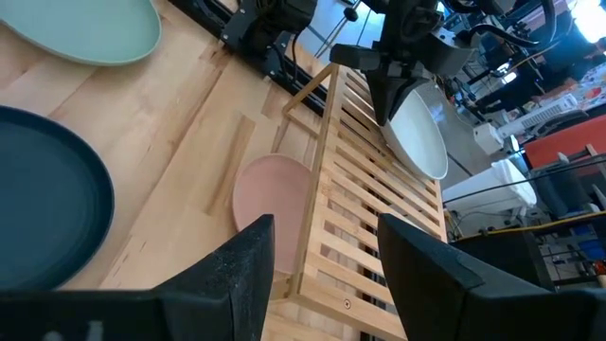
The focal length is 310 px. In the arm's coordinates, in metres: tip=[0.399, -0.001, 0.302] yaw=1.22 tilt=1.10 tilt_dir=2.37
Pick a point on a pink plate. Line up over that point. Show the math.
Pink plate: at (272, 183)
Going straight down, the gripper lands at: (121, 325)
Gap right in the picture ≈ 0.164 m
Gap up in the picture ≈ 0.232 m
Picture right, in the arm's axes = (cos(yaw), sin(yaw)) = (cos(1.22), sin(1.22)) = (0.344, 0.939)
Picture up, in the arm's axes = (-sin(yaw), cos(yaw)) = (-0.939, 0.344)
Move = gap right × picture right + gap up × picture up = 0.164 × (0.344, 0.939) + 0.232 × (-0.939, 0.344) = (-0.161, 0.234) m
Goal = tip + move = (0.399, -0.001) + (-0.161, 0.234) = (0.238, 0.233) m
Distance to move = √((-0.161)² + 0.234²) = 0.284 m
Lined up before moving (within 0.02 m)? 0.284 ≥ 0.02, so no
